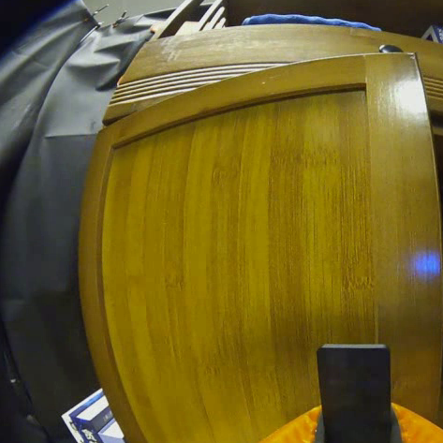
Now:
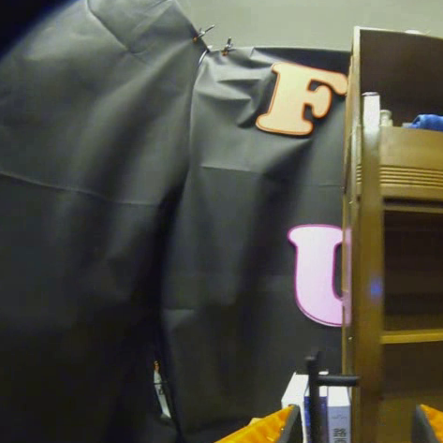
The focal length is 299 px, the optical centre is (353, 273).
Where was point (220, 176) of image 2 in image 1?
[62, 144]
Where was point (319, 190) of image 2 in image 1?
hidden
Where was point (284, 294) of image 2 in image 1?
hidden
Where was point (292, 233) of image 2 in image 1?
hidden
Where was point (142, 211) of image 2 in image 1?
out of view
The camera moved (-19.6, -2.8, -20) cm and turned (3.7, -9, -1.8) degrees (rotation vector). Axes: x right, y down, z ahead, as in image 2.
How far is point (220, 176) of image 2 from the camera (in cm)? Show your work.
In image 1: (62, 144)
Lens distortion: too large to triangulate
Depth by eye ≈ 61.0 cm
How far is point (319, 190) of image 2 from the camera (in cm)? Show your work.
In image 1: hidden, so can't triangulate
Depth by eye ≈ 76.1 cm
